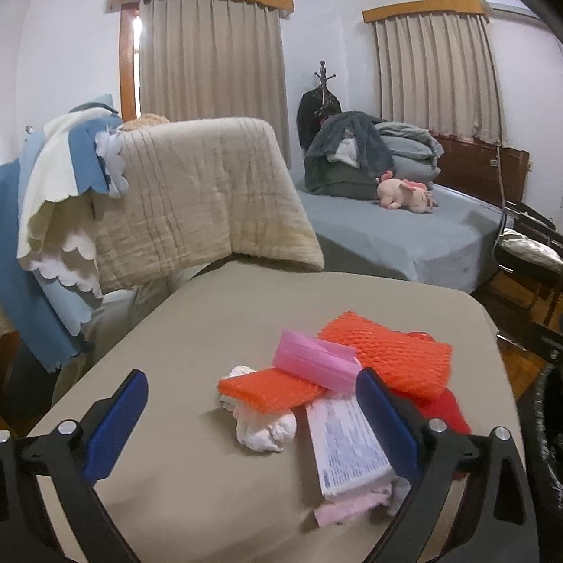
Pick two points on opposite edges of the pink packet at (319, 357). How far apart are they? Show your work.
True span ~ 3.8 cm
Opposite edges: (311, 381), (326, 341)
Span in pixels = sqrt((326 - 311)**2 + (381 - 341)**2) = 43 px
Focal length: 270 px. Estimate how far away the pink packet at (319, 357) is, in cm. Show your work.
Distance = focal length * true span / span in pixels = 270 * 3.8 / 43 = 23.9 cm
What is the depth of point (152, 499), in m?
0.172
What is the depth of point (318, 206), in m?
1.102
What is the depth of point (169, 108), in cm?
177.0
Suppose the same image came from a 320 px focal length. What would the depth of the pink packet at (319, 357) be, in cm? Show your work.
Distance = focal length * true span / span in pixels = 320 * 3.8 / 43 = 28.3 cm
